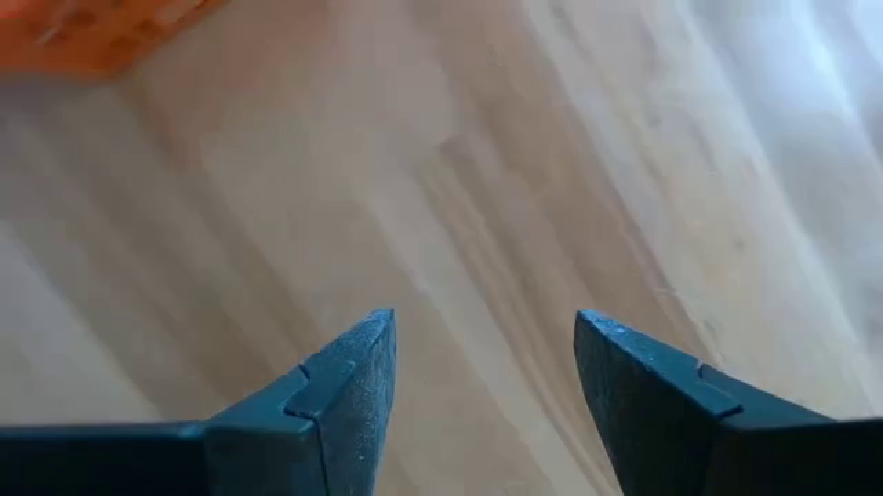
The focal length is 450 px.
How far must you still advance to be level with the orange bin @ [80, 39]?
~1.3cm
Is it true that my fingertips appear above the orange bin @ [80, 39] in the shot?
no
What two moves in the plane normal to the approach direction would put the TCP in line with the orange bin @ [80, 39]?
9.3cm left / 6.5cm up
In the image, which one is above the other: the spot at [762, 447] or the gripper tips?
the gripper tips
